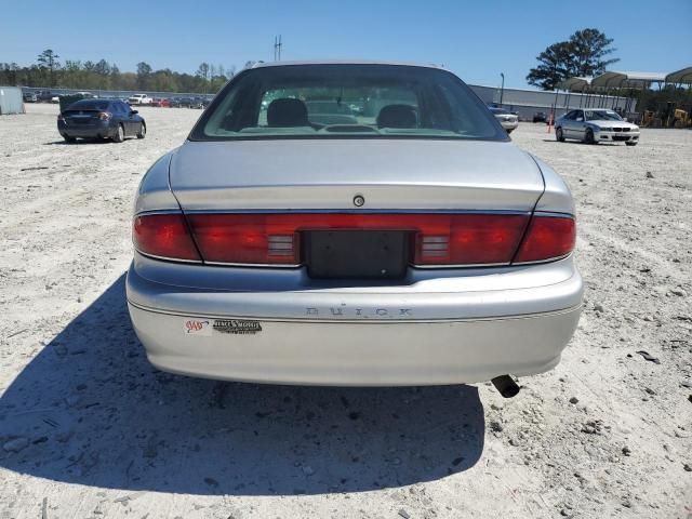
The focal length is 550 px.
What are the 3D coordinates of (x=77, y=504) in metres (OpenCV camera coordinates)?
(-0.96, 0.88, 1.96)

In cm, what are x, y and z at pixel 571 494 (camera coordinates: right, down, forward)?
(86, 89, 207)

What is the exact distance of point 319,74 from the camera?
316cm

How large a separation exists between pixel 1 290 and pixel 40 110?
151 ft

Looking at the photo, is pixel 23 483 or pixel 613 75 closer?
pixel 23 483

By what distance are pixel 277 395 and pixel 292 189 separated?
1.25 m

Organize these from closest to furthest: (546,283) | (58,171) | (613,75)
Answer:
(546,283) → (58,171) → (613,75)

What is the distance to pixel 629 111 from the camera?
50.2 metres

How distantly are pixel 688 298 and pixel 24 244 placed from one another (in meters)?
5.77

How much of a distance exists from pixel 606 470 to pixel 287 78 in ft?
8.40

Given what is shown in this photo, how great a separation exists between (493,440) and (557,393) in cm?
60

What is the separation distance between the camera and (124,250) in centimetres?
512

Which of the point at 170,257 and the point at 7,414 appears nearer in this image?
the point at 170,257

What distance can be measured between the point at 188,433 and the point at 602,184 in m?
9.93

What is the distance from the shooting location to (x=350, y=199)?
6.21 ft

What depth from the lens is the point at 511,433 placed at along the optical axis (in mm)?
2461

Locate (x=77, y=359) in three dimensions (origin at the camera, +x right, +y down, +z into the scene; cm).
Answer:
(-148, 55, 301)

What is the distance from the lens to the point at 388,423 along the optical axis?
2.52m

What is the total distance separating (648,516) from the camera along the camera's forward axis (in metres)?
1.96

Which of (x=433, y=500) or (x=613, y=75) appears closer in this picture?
(x=433, y=500)

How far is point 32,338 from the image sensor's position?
3230 mm

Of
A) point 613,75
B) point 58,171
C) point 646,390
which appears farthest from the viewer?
point 613,75

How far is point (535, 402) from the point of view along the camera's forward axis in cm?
271
